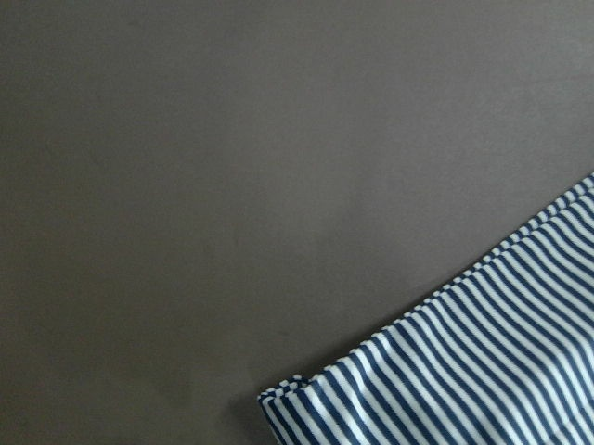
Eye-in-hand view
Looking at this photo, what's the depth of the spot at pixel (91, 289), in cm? 18.5 centimetres.
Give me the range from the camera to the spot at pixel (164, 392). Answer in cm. 18.5 centimetres.
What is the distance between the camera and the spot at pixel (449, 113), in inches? 8.5 inches.
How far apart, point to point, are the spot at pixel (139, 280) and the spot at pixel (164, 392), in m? 0.049 metres.
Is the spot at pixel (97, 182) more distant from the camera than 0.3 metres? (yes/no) No.
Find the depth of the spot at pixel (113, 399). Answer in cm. 18.2 centimetres.
